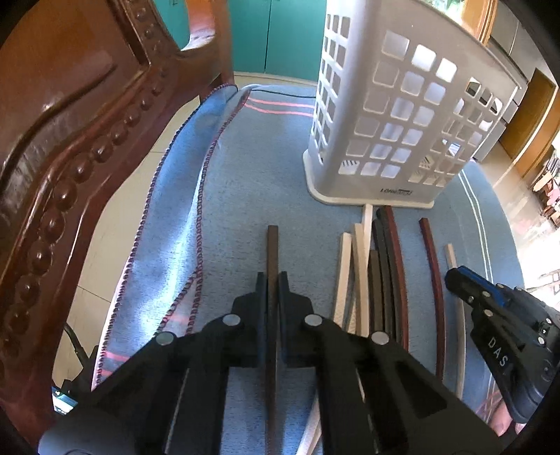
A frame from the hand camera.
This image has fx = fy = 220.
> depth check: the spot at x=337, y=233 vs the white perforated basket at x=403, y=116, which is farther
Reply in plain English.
Looks like the spot at x=337, y=233.
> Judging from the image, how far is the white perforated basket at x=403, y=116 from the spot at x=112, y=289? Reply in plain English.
That's roughly 74.7 centimeters.
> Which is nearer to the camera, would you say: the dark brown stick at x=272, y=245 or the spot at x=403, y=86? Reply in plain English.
The spot at x=403, y=86.
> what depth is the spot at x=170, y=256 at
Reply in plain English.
Approximately 12.0 centimeters.
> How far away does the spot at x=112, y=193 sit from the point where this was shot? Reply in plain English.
8.0 centimeters or so.
